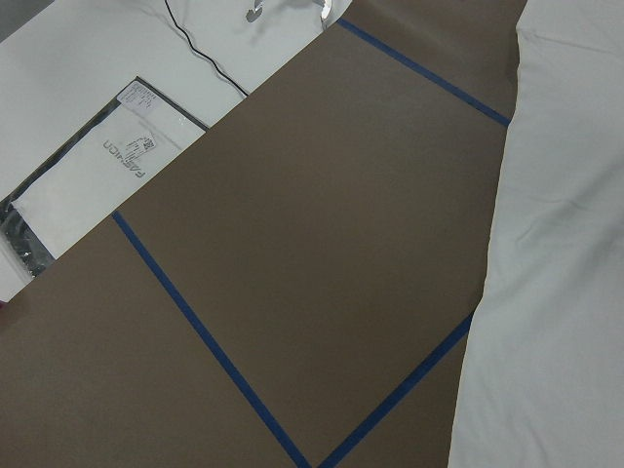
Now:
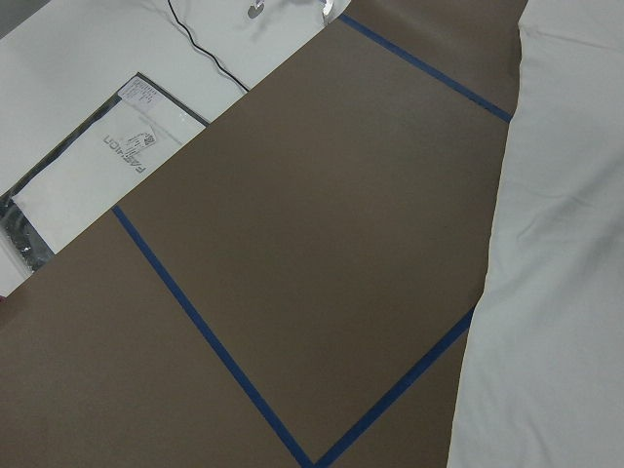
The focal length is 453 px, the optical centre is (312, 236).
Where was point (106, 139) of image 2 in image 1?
[106, 144]
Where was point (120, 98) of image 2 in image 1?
[119, 103]
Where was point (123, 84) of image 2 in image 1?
[122, 88]
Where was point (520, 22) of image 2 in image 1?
[517, 26]
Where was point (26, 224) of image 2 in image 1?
[26, 229]
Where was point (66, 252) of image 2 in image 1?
[67, 257]
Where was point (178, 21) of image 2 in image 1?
[177, 25]
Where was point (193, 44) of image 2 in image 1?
[192, 48]
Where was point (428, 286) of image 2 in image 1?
[427, 290]
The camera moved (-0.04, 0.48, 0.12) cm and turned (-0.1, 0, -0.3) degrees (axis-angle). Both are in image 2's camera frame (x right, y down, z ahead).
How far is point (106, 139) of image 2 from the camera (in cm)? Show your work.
Same point in image 1: (106, 144)
Lens distortion: small
With the camera's turn undone = (106, 144) rotated by (0.1, 0, 0.3) degrees = (106, 142)
Shift in y = 142 - 139 = 3 px, too small to triangulate
Estimated depth: about 77.8 cm
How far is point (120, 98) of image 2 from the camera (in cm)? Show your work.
Same point in image 1: (119, 103)
Lens distortion: small
With the camera's turn undone = (119, 103) rotated by (0.1, 0, 0.3) degrees = (120, 101)
Shift in y = 101 - 98 = 3 px, too small to triangulate
Estimated depth: about 81.3 cm
